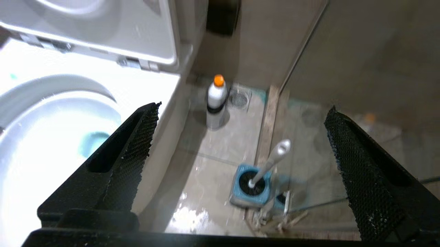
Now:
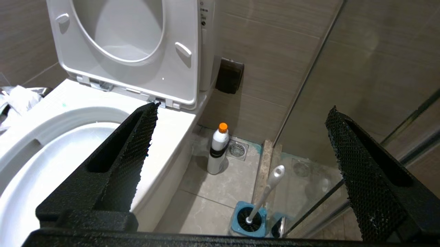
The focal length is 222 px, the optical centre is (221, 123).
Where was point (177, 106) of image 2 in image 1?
[155, 68]
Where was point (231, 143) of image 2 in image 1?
[231, 93]
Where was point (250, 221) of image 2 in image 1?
[253, 184]
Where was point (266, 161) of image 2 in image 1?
[271, 112]
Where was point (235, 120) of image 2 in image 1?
[235, 66]
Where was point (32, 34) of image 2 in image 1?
out of view
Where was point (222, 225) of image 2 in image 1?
[225, 184]
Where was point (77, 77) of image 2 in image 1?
[22, 35]
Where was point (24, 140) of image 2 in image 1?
out of view
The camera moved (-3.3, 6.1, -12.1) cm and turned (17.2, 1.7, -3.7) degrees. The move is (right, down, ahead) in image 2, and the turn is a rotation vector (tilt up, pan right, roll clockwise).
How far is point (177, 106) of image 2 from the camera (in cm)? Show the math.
In image 1: (155, 68)
Lens distortion: small
Corrected for the turn = (155, 68) rotated by (-17.2, -1.7, 3.7) degrees = (151, 131)
Shift in x = 151 − 177 = -26 px
Pixels from centre = 151 − 221 = -70 px
Depth = (focal length × move right − pixels from centre × move ahead) ÷ shift = (222 × (-3.3) − (-70) × (-12.1)) ÷ (-26) = (-732.6 − 847) ÷ (-26) = -1579.6 ÷ (-26) = 60.8 cm
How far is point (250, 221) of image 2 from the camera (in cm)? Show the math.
In image 1: (253, 184)
Lens distortion: small
Corrected for the turn = (253, 184) rotated by (-17.2, -1.7, 3.7) degrees = (243, 266)
Shift in y = 266 − 221 = 45 px
Pixels from centre = 266 − 123 = 143 px
Depth = (focal length × move down − pixels from centre × move ahead) ÷ shift = (222 × 6.1 − 143 × (-12.1)) ÷ 45 = (1354.2 − (-1730.3)) ÷ 45 = 3084.5 ÷ 45 = 68.5 cm
